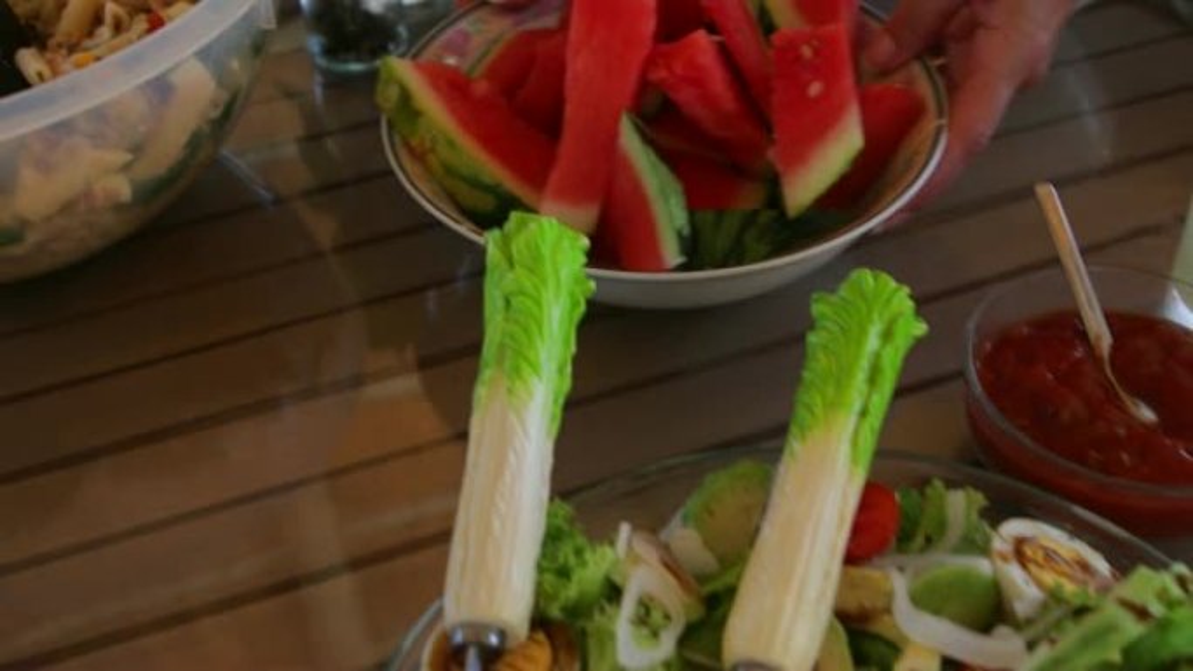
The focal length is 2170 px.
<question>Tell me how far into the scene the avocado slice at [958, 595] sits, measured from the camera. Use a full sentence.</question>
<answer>The avocado slice at [958, 595] appears at a camera distance of 0.81 m.</answer>
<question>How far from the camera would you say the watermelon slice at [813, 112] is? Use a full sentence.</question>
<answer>Measured from the camera, the watermelon slice at [813, 112] is 0.99 m away.</answer>
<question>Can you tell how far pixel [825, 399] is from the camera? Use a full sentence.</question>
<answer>The camera is separated from pixel [825, 399] by 0.78 m.</answer>
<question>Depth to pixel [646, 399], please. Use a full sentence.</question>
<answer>From where the picture was taken, pixel [646, 399] is about 1.00 m away.</answer>
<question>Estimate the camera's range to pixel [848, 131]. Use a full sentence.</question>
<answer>Pixel [848, 131] is at a depth of 0.99 m.</answer>
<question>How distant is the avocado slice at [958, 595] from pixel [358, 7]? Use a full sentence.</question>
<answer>distance from pixel [358, 7] to the avocado slice at [958, 595] is roughly 0.56 m</answer>
